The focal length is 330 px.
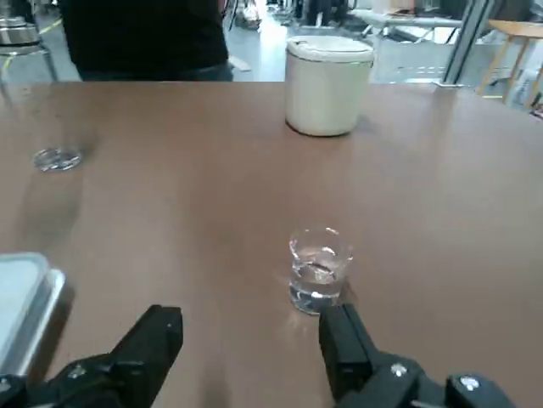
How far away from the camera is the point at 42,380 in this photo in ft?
0.723

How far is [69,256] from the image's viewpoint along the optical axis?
1.020ft

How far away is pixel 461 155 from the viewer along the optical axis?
0.536m

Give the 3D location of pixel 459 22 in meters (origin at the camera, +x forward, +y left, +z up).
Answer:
(2.272, -1.295, 1.292)

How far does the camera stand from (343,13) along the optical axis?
5.691 m

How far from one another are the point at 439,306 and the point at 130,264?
285 millimetres

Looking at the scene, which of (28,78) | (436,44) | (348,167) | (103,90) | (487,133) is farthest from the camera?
(436,44)

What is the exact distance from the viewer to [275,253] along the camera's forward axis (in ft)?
1.085

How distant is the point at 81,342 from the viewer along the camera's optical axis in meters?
0.243

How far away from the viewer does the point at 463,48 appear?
2.804 feet

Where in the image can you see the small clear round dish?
[57, 158]

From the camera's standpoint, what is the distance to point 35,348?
0.221 meters

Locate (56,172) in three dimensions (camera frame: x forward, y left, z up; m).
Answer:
(0.425, 0.284, 0.045)

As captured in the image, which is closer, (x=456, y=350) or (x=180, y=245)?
(x=456, y=350)

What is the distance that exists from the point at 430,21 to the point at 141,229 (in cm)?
256.2

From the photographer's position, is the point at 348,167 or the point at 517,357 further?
the point at 348,167

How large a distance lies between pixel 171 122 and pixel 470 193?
48.2cm

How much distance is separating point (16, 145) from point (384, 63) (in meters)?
2.453

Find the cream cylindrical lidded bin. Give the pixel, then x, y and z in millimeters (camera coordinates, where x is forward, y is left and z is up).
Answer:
(327, 84), at (498, -82, 187)
